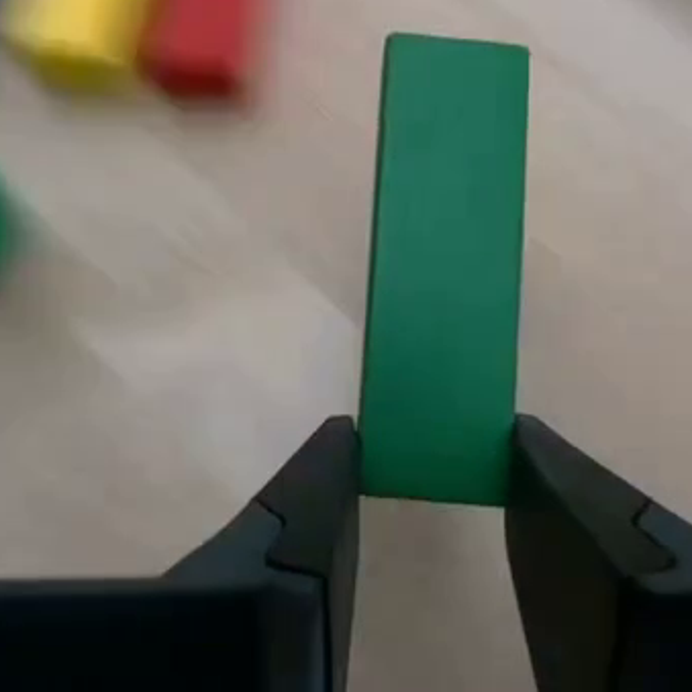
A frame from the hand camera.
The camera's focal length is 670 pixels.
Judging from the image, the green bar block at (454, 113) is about 7.3 centimeters long.
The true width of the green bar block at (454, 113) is 2.3 centimeters.
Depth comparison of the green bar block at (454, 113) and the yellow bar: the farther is the yellow bar.
